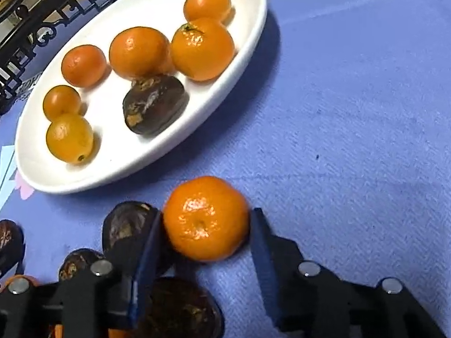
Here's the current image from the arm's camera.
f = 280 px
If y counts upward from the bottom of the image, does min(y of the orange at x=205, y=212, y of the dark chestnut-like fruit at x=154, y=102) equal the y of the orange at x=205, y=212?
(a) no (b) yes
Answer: (b)
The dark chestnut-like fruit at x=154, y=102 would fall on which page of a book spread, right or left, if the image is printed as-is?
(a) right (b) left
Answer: (b)
